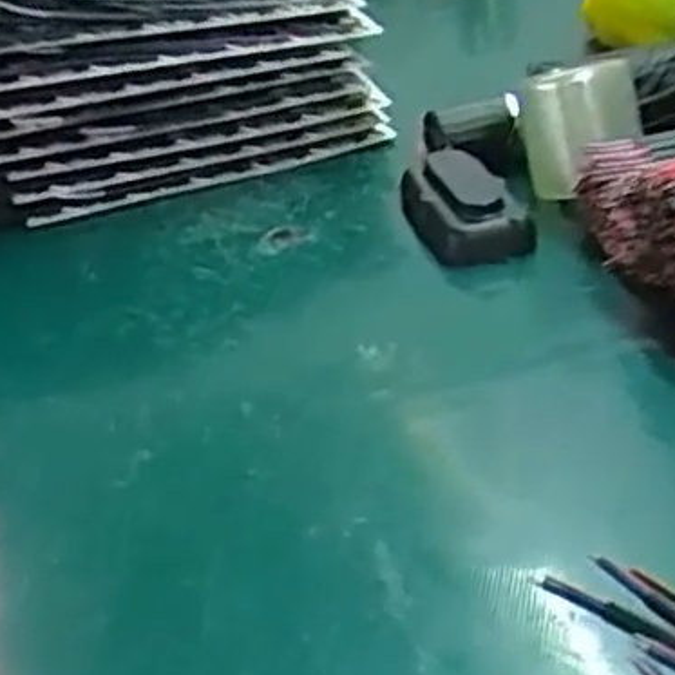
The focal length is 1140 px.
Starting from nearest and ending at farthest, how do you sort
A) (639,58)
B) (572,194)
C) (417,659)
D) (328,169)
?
(417,659)
(572,194)
(639,58)
(328,169)

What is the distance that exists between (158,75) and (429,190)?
0.186 m

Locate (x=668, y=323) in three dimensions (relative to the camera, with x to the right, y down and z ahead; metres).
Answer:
(0.155, -0.007, 0.526)

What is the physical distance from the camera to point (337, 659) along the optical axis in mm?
363

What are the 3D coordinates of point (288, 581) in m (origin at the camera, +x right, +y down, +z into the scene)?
(-0.017, 0.083, 0.394)

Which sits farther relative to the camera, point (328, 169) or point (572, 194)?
point (328, 169)

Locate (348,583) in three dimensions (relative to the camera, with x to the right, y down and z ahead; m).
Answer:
(0.004, 0.083, 0.388)

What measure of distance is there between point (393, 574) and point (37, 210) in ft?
1.346

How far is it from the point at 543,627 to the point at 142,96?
43.9 centimetres

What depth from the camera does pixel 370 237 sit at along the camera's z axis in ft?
2.093

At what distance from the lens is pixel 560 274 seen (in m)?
0.568

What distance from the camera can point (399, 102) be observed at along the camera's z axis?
1.161 meters

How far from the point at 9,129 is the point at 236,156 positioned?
13.3 cm

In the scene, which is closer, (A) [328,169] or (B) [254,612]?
(B) [254,612]

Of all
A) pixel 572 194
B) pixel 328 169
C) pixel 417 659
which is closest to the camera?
pixel 417 659

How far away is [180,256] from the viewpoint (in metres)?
0.640

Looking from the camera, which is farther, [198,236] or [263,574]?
[198,236]

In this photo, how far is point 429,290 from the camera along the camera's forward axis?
1.943 feet

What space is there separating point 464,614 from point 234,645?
75mm

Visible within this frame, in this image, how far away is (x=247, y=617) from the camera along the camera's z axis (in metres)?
0.385

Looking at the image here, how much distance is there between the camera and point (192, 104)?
0.691 meters

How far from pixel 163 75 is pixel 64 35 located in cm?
6.0

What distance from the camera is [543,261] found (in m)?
0.574
